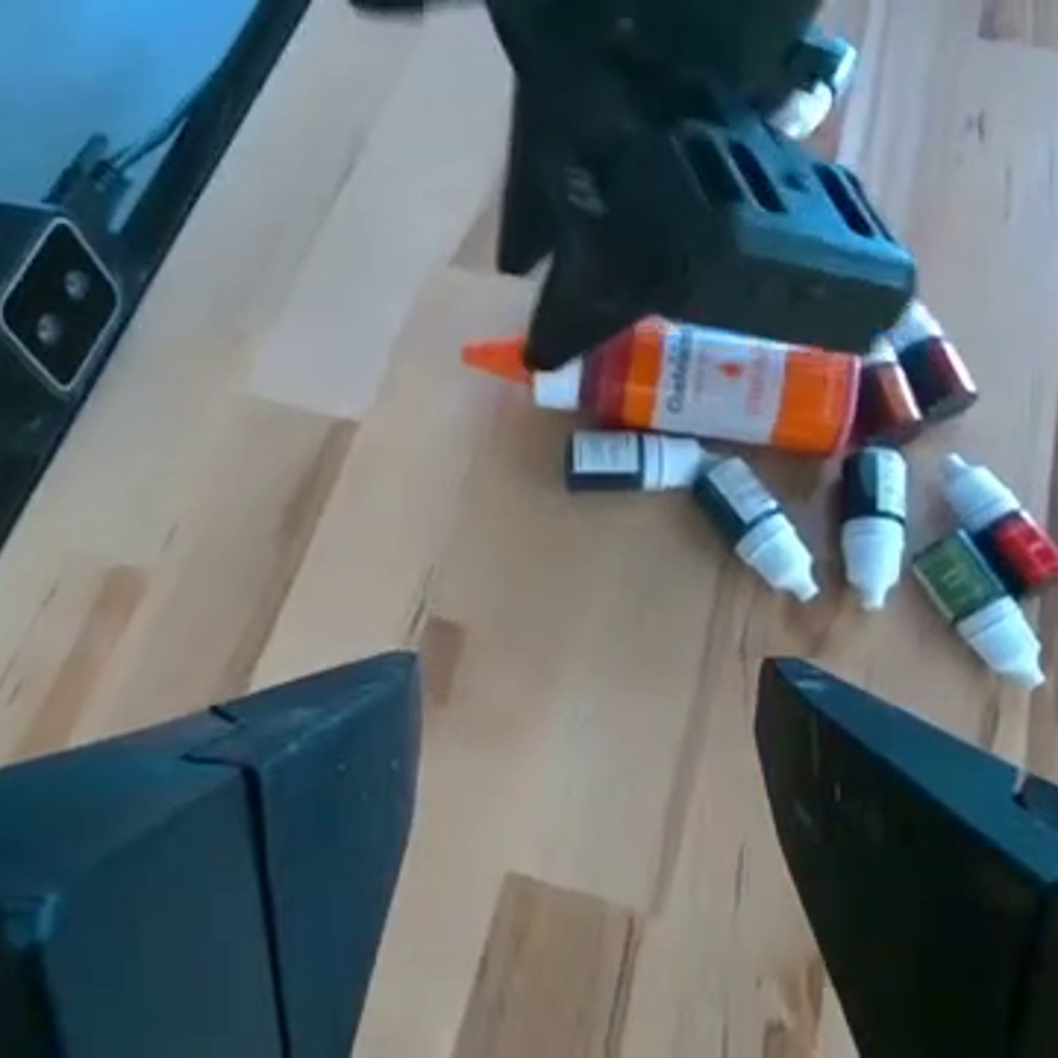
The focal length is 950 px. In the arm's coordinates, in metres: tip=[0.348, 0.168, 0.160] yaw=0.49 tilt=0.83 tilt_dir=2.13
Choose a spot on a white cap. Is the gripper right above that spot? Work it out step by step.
White cap: at (1000, 633)
Spot straight below the gripper: (592, 881)
Offset right in the picture ≈ 0.117 m
Offset up in the picture ≈ 0.064 m
Picture right, in the arm's axes = (cos(yaw), sin(yaw)) = (cos(0.49), sin(0.49)) = (0.882, 0.471)
Picture up, in the arm's axes = (-sin(yaw), cos(yaw)) = (-0.471, 0.882)
Move = offset right × picture right + offset up × picture up = 0.117 × (0.882, 0.471) + 0.064 × (-0.471, 0.882) = (0.073, 0.112) m
New position = tip + move = (0.348, 0.168) + (0.073, 0.112) = (0.421, 0.280) m
Distance to move = √(0.073² + 0.112²) = 0.134 m
Lined up (within 0.02 m)? 0.134 ≥ 0.02, so no
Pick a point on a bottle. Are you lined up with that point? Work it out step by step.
Bottle: at (674, 380)
Spot straight below the gripper: (592, 881)
Offset right in the picture ≈ 0.028 m
Offset up in the picture ≈ 0.137 m
Picture right, in the arm's axes = (cos(yaw), sin(yaw)) = (cos(0.49), sin(0.49)) = (0.882, 0.471)
Picture up, in the arm's axes = (-sin(yaw), cos(yaw)) = (-0.471, 0.882)
Move = offset right × picture right + offset up × picture up = 0.028 × (0.882, 0.471) + 0.137 × (-0.471, 0.882) = (-0.040, 0.134) m
New position = tip + move = (0.348, 0.168) + (-0.040, 0.134) = (0.308, 0.302) m
Distance to move = √((-0.040)² + 0.134²) = 0.140 m
Lined up (within 0.02 m)? 0.140 ≥ 0.02, so no
